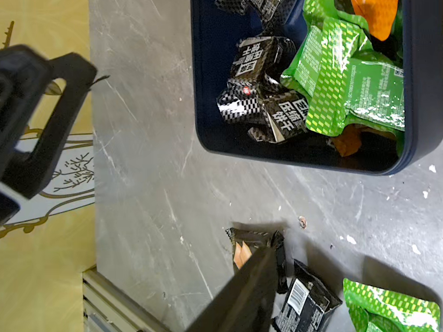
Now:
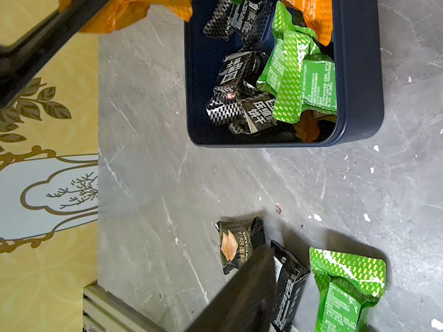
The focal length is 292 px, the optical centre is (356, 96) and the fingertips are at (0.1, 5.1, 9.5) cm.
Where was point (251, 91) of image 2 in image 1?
[275, 87]
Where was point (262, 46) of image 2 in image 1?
[286, 30]
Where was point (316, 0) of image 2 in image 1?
out of view
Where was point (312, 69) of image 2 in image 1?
[363, 72]
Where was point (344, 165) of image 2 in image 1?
[388, 184]
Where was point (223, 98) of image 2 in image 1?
[238, 93]
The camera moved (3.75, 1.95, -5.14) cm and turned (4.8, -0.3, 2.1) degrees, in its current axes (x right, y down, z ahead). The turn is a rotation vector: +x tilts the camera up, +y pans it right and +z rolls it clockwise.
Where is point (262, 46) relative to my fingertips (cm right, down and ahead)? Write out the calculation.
Same point in image 1: (286, 30)
Lens distortion: small
Without the rotation = (286, 30) rotated by (-4.8, 0.3, -2.1) degrees = (287, 58)
Shift in x = 287 - 262 = 25 px
Pixels from centre = 287 - 356 = -69 px
Depth = (focal length * move right - pixels from centre * move ahead) / shift = (292 * 3.75 - (-69) * (-5.14)) / 25 = (1095 - 354.66) / 25 = 740.34 / 25 = 29.6 cm
Right of the camera ~ -9.6 cm
Down from the camera ~ -4.8 cm
From the fingertips = (right, down, depth) - fingertips = (-9.6, -4.8, 29.6) - (0.1, 5.1, 9.5) = (-9.7, -9.9, 20.1) cm
Would the fingertips close on that exact spot? no
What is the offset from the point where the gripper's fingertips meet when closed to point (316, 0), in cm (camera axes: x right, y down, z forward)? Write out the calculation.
Same point in image 1: out of view, so can't triangulate
Depth ~ 22.7 cm
Right of the camera ~ -3.1 cm
Down from the camera ~ -7.0 cm
From the fingertips = (right, down, depth) - fingertips = (-3.1, -7.0, 22.7) - (0.1, 5.1, 9.5) = (-3.2, -12.1, 13.2) cm
Would the fingertips close on that exact spot? no
